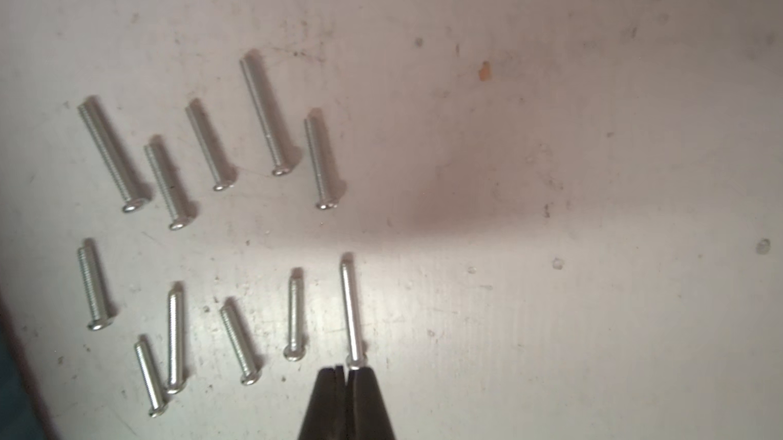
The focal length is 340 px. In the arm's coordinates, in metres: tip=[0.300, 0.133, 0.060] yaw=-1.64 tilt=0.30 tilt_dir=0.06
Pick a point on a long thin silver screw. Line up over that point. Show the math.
Long thin silver screw: pixel (350, 310)
Going straight down, the gripper lands at: (364, 299)
Error right in the picture ≈ -0.006 m
Error up in the picture ≈ -0.004 m
Picture right, in the arm's axes = (cos(yaw), sin(yaw)) = (cos(-1.64), sin(-1.64)) = (-0.069, -0.998)
Picture up, in the arm's axes = (-sin(yaw), cos(yaw)) = (0.998, -0.069)
Move = error right × picture right + error up × picture up = -0.006 × (-0.069, -0.998) + (-0.004) × (0.998, -0.069) = (-0.004, 0.006) m
Target = tip + move = (0.300, 0.133) + (-0.004, 0.006) = (0.296, 0.139) m
Distance to move = √((-0.004)² + 0.006²) = 0.007 m
Already lined up (within 0.02 m)? 0.007 < 0.02, so yes
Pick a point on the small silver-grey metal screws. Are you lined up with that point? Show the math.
Small silver-grey metal screws: pixel (111, 154)
Going straight down, the gripper lands at: (364, 299)
Error right in the picture ≈ -0.099 m
Error up in the picture ≈ 0.056 m
Picture right, in the arm's axes = (cos(yaw), sin(yaw)) = (cos(-1.64), sin(-1.64)) = (-0.069, -0.998)
Picture up, in the arm's axes = (-sin(yaw), cos(yaw)) = (0.998, -0.069)
Move = error right × picture right + error up × picture up = -0.099 × (-0.069, -0.998) + 0.056 × (0.998, -0.069) = (0.063, 0.095) m
Target = tip + move = (0.300, 0.133) + (0.063, 0.095) = (0.363, 0.228) m
Distance to move = √(0.063² + 0.095²) = 0.114 m
Lined up (within 0.02 m)? 0.114 ≥ 0.02, so no
